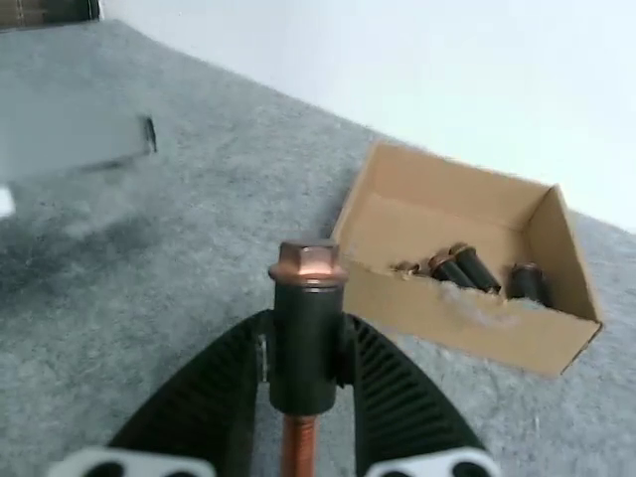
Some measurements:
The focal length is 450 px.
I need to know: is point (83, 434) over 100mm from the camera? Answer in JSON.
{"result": true}
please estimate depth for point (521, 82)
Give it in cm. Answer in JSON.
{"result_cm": 40.3}
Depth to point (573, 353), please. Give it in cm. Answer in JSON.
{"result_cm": 24.7}
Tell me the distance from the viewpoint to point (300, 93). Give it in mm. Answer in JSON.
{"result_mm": 531}
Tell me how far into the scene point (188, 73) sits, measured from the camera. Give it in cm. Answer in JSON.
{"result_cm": 54.7}
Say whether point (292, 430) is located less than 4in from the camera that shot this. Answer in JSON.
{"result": false}
